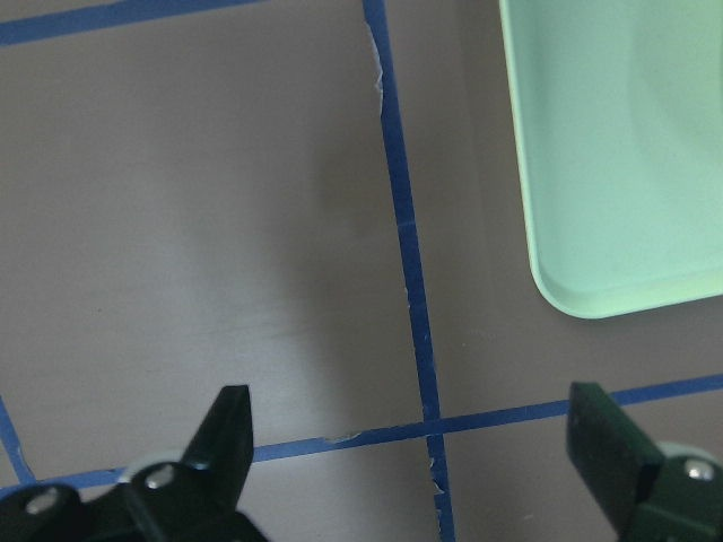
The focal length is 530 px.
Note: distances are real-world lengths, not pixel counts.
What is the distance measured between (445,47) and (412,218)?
0.083m

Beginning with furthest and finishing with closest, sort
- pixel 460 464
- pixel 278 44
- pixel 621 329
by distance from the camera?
pixel 460 464 → pixel 621 329 → pixel 278 44

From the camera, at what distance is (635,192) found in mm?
271

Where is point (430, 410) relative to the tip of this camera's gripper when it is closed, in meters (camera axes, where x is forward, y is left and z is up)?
(0.144, -0.023, -0.043)

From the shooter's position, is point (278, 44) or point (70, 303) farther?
point (70, 303)

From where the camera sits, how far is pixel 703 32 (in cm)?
25.0

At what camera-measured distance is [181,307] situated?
0.282 meters

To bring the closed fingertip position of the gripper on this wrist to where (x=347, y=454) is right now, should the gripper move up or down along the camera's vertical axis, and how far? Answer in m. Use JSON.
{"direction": "down", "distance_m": 0.070}

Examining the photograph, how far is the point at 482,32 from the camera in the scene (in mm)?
248

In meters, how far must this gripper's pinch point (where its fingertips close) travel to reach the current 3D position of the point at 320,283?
0.131

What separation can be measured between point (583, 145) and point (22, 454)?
0.353 m

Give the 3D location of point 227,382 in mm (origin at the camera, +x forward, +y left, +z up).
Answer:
(295, 80, -63)

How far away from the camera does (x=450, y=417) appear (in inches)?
12.01

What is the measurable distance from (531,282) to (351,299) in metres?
0.097

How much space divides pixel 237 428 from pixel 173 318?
0.171m

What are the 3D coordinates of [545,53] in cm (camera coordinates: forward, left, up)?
(25.1, -8.3, 10.3)

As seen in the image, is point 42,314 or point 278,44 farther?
point 42,314

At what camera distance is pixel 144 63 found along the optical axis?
24.7cm

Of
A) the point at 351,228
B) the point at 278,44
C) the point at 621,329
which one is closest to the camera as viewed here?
the point at 278,44

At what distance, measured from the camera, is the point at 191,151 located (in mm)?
259

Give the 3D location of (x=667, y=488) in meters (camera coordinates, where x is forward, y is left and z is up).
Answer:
(0.095, -0.054, -0.040)

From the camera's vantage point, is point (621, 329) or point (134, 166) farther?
point (621, 329)

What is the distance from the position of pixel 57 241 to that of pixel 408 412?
20.9 cm

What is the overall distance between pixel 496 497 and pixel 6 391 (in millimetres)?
290

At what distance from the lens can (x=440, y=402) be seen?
0.302 meters

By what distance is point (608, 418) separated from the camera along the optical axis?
0.121 metres

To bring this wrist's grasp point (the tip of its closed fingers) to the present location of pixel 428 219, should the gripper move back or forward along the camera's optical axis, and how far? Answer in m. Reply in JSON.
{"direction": "forward", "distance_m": 0.113}
